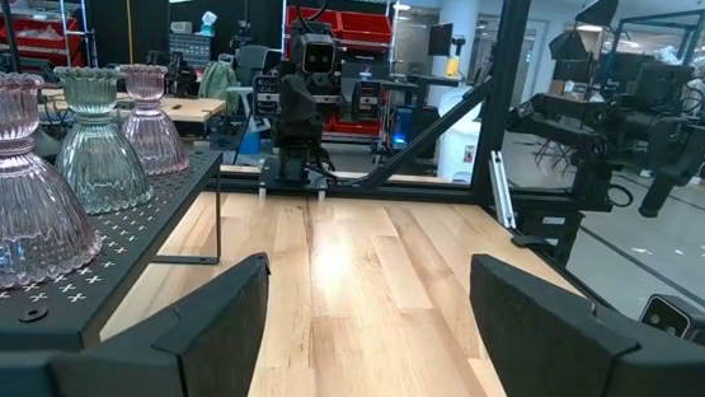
> Can you tell me which is farther away, point x=51, y=20 or point x=376, y=328?
point x=51, y=20
> what depth is point x=178, y=174 at
(Unit: centimetres) Digits only.
35.2
> How far does point x=220, y=390 sit from point x=163, y=116 (centimetres)? Digits only.
34.9
> Depth estimate for point x=337, y=209, please. (Unit: centimetres) Digits only.
70.5
> Can you tell how far point x=389, y=236 is from the camera (centimetres)? Digits only.
62.0
> Please give distance of point x=178, y=174 from point x=51, y=20. (Unit: centimetres) Digits only.
478.4
> Which one is closer to the lens, point x=220, y=390 or point x=163, y=116, in this image?
point x=220, y=390
> Please compute the straight-line distance between point x=376, y=328 and point x=389, y=236. (Unit: centimetres) Digits only.
23.3
